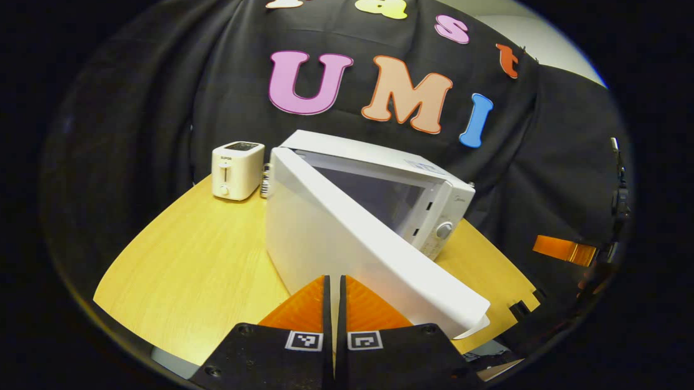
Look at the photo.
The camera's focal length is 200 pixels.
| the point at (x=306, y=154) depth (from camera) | 30.3 cm. |
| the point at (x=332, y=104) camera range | 64.4 cm. |
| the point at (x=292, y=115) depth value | 67.4 cm. |
